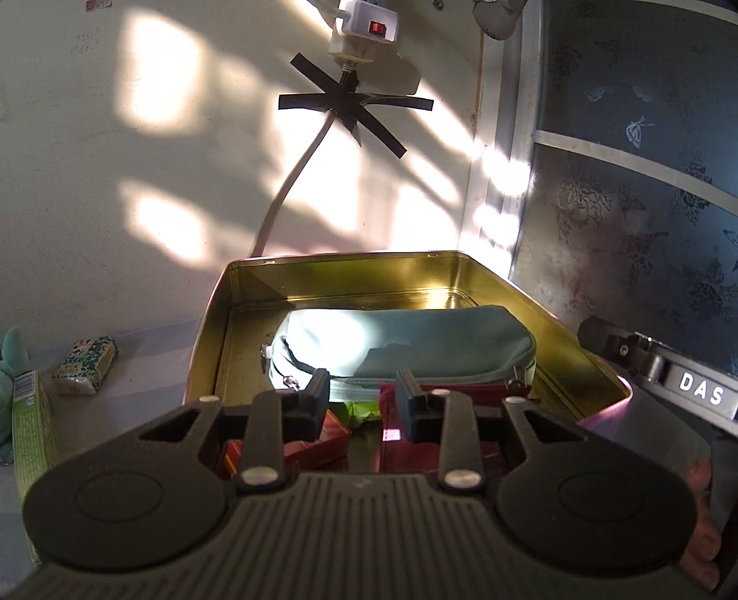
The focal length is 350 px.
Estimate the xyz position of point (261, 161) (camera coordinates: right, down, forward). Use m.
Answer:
(-0.114, -0.157, 0.365)

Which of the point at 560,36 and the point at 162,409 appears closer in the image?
the point at 162,409

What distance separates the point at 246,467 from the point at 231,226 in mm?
362

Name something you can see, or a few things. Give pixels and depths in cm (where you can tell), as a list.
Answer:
- light teal zip pouch (415, 342): 27.8 cm
- teal plush (14, 356)
- gold metal tin (217, 319)
- green carton (32, 429)
- green-patterned tissue pack (86, 365): 24.9 cm

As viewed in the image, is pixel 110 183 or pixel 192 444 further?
pixel 110 183

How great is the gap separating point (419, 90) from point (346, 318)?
0.36 meters

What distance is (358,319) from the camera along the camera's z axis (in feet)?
0.95

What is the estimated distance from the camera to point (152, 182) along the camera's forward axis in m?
0.31

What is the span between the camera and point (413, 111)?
44.0cm

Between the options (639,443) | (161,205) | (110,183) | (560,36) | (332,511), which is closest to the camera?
(332,511)

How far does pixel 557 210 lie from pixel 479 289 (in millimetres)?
215

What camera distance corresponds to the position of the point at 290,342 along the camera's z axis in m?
0.26

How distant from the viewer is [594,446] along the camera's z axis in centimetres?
6.1

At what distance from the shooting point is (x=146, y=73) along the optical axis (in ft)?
0.81

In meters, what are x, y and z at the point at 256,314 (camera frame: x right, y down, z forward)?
(-0.123, 0.020, 0.399)

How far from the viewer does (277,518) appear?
0.05m

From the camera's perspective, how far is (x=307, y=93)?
352 millimetres

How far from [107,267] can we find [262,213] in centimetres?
19.8
